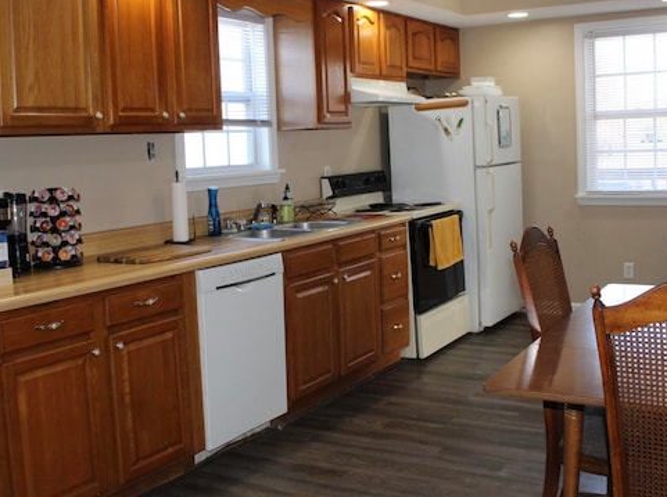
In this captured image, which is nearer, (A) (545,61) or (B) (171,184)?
(B) (171,184)

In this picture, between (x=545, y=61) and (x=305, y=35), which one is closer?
(x=305, y=35)

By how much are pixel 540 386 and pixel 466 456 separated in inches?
65.3

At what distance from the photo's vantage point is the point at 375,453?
376 cm

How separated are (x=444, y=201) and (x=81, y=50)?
3.08 m

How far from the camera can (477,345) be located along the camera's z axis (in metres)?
5.55

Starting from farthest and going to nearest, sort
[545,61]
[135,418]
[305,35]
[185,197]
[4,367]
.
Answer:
[545,61]
[305,35]
[185,197]
[135,418]
[4,367]

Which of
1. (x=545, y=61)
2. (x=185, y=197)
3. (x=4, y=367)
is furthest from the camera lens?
(x=545, y=61)

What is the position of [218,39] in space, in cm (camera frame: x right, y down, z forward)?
(-55, -100, 405)

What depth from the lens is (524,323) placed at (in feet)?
20.0

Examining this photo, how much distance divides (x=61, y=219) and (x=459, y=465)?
192 centimetres

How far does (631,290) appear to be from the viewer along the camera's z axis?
322cm

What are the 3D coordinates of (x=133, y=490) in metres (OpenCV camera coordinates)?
(-0.78, 0.95, 3.37)

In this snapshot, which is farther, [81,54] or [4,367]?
[81,54]

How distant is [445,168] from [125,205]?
2.54 m

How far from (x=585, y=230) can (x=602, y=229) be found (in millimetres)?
120

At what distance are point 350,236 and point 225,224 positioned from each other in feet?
2.19

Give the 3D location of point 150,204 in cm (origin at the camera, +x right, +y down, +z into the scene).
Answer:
(-87, -21, 407)

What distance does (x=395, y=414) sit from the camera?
428 cm

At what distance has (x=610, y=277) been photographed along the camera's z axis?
20.4 feet

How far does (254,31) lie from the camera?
186 inches

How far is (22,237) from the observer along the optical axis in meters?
3.30

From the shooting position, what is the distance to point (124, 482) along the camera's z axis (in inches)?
127
